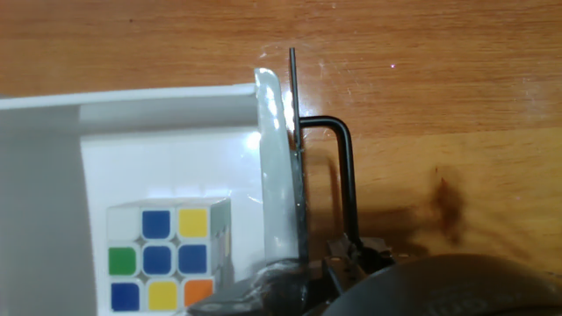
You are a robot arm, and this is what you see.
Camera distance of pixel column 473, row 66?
About 37 cm from the camera.

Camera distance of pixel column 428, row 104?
About 37 cm from the camera.

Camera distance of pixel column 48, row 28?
About 38 cm from the camera.

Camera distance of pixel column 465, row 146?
About 37 cm from the camera.

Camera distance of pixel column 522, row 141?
About 37 cm from the camera.

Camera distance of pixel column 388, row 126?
About 37 cm from the camera.

